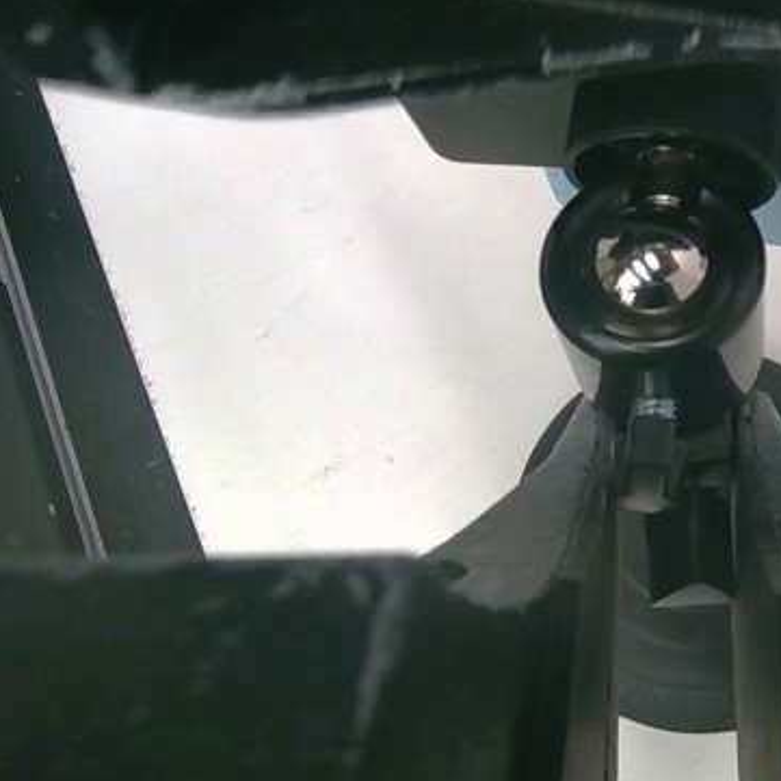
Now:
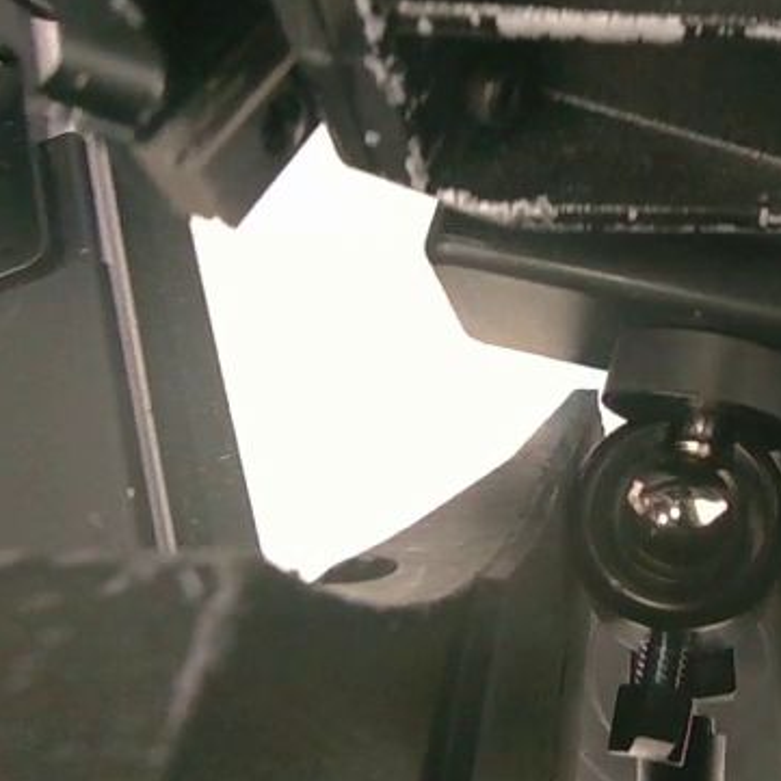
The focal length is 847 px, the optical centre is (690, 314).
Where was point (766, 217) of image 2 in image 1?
moved
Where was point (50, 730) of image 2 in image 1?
on the gripper
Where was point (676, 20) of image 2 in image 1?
moved
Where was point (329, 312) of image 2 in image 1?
[250, 302]
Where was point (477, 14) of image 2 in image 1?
moved
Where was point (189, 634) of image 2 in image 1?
on the gripper
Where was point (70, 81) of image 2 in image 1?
moved
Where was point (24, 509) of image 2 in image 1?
out of view
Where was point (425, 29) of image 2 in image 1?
moved
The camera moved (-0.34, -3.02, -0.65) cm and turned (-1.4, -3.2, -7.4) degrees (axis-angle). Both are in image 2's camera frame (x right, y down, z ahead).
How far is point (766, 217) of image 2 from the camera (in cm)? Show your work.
Same point in image 1: it moved, so can't triangulate
Depth by eye ≈ 8.6 cm
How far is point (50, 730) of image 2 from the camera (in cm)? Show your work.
Same point in image 1: it moves with the camera, so can't triangulate
Depth by eye ≈ 3.0 cm
